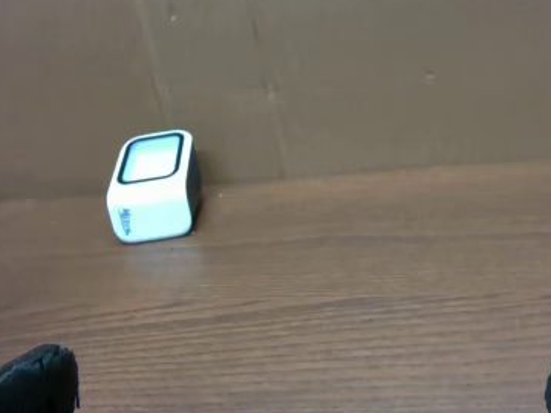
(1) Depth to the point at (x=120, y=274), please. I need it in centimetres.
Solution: Somewhere near 52.4 centimetres.
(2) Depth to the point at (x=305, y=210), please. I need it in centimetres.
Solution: Somewhere near 57.2 centimetres.
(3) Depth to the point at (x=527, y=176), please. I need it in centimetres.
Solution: Somewhere near 54.3 centimetres.
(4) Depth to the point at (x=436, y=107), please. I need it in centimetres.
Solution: Somewhere near 57.9 centimetres.
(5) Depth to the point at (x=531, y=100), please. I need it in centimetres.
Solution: Somewhere near 54.9 centimetres.
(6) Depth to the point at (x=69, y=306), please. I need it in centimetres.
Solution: Somewhere near 48.9 centimetres.
